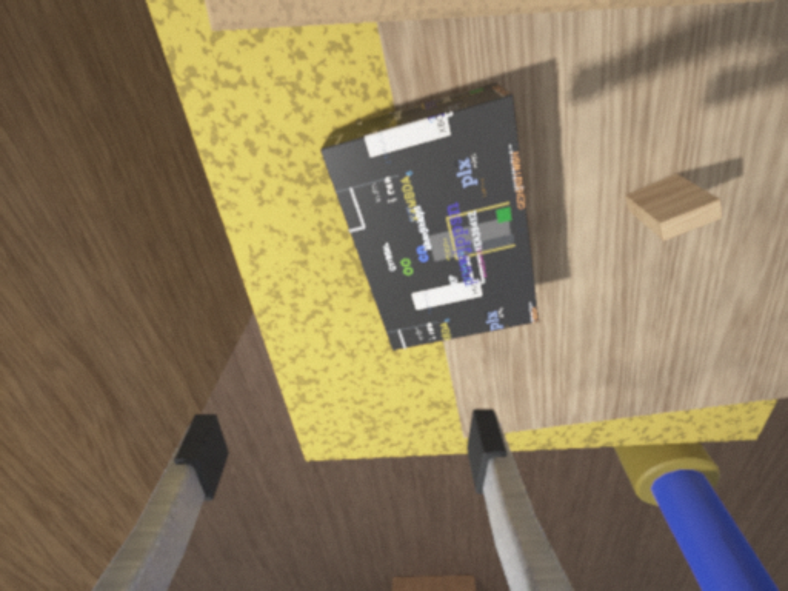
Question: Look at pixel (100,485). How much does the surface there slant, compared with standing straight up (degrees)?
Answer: 0°.

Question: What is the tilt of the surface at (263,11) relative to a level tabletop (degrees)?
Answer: 0°.

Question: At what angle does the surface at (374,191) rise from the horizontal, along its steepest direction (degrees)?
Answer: 0°.

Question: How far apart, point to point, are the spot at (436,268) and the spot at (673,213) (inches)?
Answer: 6.3 inches.

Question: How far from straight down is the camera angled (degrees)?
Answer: 33°.

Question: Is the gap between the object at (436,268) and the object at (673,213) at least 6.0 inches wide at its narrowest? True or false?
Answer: False.

